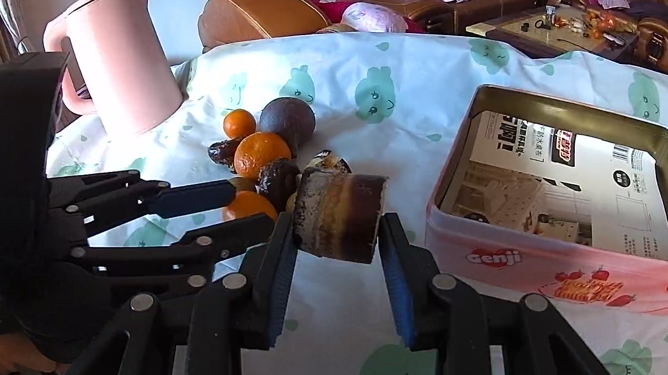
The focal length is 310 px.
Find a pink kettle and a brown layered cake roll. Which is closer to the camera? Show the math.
Pink kettle: pixel (121, 61), depth ≈ 34.2 cm
Brown layered cake roll: pixel (340, 224), depth ≈ 10.4 cm
Comparison: 10.4 < 34.2
Closer: brown layered cake roll
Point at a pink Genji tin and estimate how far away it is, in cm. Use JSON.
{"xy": [567, 264], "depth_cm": 11.5}
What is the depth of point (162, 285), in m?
0.101
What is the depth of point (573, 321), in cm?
11.4
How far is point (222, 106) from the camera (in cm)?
39.6
